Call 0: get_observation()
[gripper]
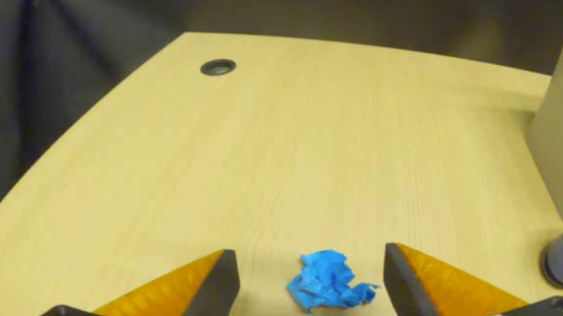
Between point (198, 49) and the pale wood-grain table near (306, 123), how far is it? 310 millimeters.
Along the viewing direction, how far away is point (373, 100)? 427 millimeters.
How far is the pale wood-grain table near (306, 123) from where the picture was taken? 391 millimeters.
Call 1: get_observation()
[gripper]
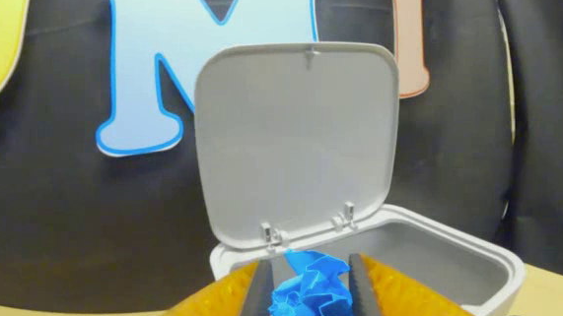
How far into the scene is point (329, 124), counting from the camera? 303 millimeters.
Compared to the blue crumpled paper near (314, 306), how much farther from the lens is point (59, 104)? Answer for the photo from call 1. 289 millimeters.
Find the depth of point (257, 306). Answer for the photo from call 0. 222 millimeters.
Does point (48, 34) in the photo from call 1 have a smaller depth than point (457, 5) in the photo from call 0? Yep.
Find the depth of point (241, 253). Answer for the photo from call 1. 304 millimeters.
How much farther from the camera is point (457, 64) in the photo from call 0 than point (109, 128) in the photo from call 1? 72 millimeters.
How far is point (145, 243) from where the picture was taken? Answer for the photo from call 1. 511 millimeters.
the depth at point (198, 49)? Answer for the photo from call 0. 554 millimeters.
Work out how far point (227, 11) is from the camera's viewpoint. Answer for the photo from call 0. 566 millimeters.
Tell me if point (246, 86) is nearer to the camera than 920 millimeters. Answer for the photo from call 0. Yep.
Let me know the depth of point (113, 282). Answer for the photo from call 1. 498 millimeters.
